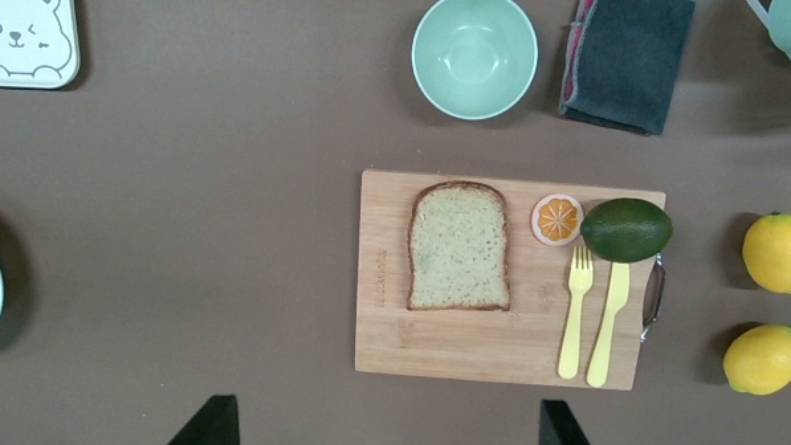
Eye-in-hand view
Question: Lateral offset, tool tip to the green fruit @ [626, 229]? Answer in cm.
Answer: Right by 20.8cm

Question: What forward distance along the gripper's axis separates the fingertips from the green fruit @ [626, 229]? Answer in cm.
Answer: Roughly 33.7cm

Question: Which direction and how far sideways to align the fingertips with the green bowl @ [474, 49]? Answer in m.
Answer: Right by 0.063m

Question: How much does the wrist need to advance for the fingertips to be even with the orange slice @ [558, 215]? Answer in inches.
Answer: Roughly 15.4in

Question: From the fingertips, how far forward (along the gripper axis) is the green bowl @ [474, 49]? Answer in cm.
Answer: Roughly 38.2cm

